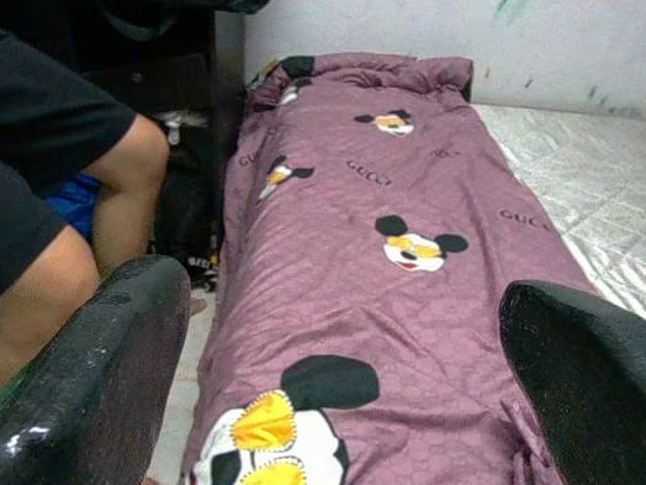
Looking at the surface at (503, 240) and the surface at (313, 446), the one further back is the surface at (503, 240).
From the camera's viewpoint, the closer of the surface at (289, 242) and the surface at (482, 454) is the surface at (482, 454).
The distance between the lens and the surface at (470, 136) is 110.1 centimetres.
